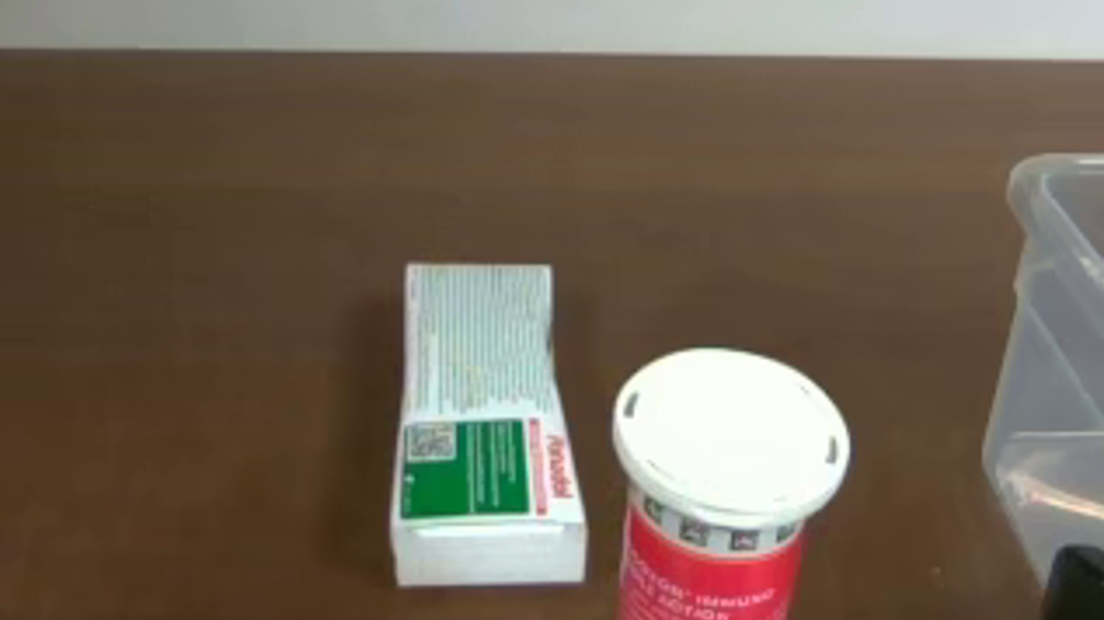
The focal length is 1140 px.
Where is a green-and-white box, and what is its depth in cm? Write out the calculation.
Position in the image: (489, 520)
Edge pixels: (402, 424), (562, 424)
Size in the image = 562 − 402 = 160 px
Real size ≈ 4.5 cm
Depth = focal length × real size / size in the image = 1140 × 4.5 / 160 = 32.1 cm
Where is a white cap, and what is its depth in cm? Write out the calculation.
Position in the image: (729, 433)
Edge pixels: (614, 438), (848, 438)
Size in the image = 848 − 614 = 234 px
Real size ≈ 3.4 cm
Depth = focal length × real size / size in the image = 1140 × 3.4 / 234 = 16.6 cm
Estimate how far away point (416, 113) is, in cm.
56.0
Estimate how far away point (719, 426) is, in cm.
16.3
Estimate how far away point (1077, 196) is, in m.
0.307
